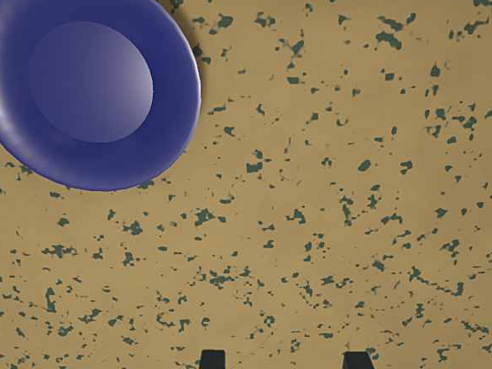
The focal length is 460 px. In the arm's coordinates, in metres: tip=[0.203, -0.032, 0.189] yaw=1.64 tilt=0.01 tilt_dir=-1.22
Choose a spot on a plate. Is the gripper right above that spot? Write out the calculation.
Plate: pixel (84, 78)
Where the gripper would land: (259, 92)
Error right in the picture ≈ -0.110 m
Error up in the picture ≈ 0.012 m
Picture right, in the arm's axes = (cos(yaw), sin(yaw)) = (cos(1.64), sin(1.64)) = (-0.069, 0.998)
Picture up, in the arm's axes = (-sin(yaw), cos(yaw)) = (-0.998, -0.069)
Move = error right × picture right + error up × picture up = -0.110 × (-0.069, 0.998) + 0.012 × (-0.998, -0.069) = (-0.004, -0.111) m
Goal = tip + move = (0.203, -0.032) + (-0.004, -0.111) = (0.199, -0.143) m
Distance to move = √((-0.004)² + (-0.111)²) = 0.111 m
Lined up (within 0.02 m)? 0.111 ≥ 0.02, so no
